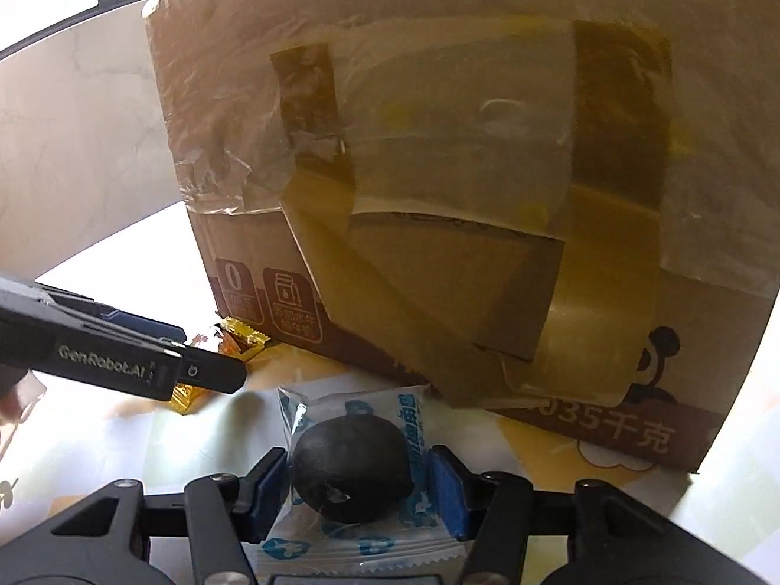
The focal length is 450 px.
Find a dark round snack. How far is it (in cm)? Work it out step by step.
Location: (351, 462)
Endpoints: (292, 480), (408, 459)
Size in pixels = √((408 − 292)² + (480 − 459)²) = 118 px
Physical size ≈ 3.7 cm
Depth = focal length × physical size / size in pixels = 450 × 3.7 / 118 = 14.1 cm
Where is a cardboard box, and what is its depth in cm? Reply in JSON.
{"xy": [590, 153], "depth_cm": 10.2}
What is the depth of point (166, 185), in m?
1.04
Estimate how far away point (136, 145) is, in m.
0.96
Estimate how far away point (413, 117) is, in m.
0.13
